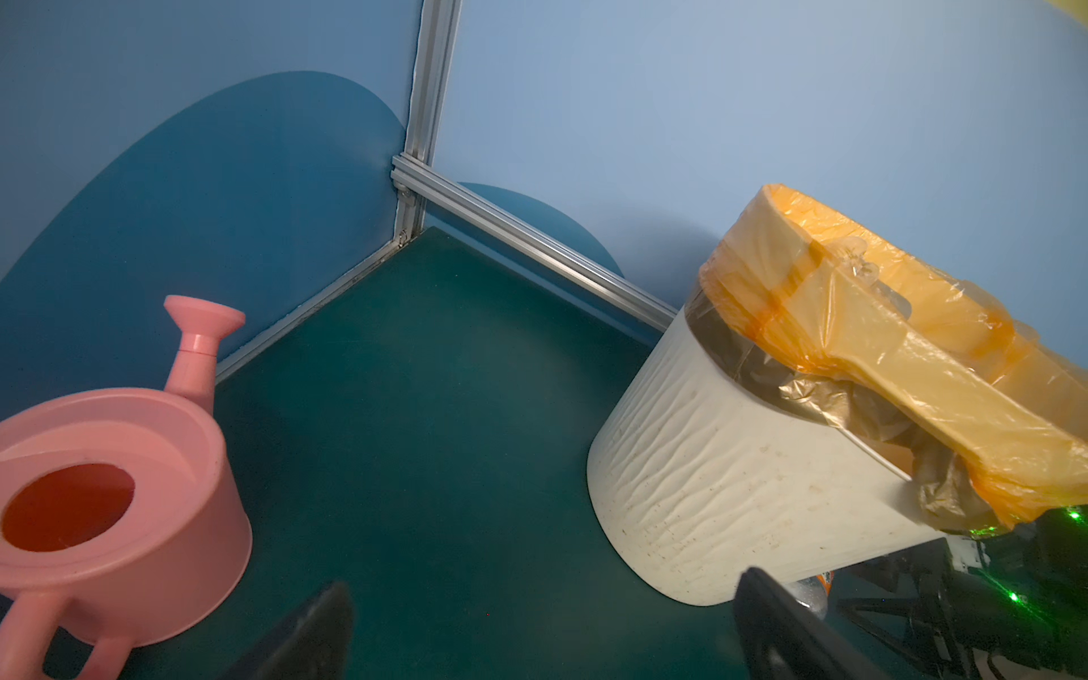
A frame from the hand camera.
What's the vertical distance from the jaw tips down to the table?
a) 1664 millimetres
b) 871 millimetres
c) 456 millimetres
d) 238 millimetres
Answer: d
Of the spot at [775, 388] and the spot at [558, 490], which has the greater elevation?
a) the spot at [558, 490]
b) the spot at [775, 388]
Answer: b
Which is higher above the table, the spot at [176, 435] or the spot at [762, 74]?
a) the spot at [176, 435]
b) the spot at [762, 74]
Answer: b
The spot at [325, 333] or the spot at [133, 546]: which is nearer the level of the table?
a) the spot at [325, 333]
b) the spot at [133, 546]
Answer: a
